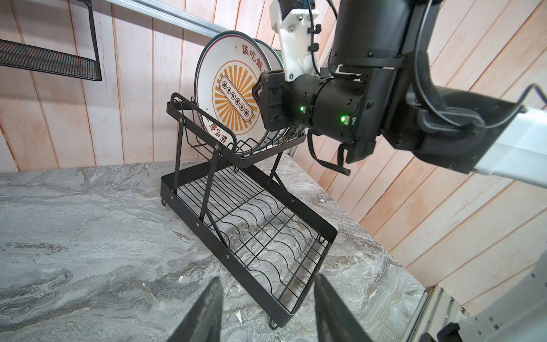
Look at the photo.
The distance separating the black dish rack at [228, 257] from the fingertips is 31 centimeters.
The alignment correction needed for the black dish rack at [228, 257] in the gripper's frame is 8 centimeters left and 22 centimeters down.
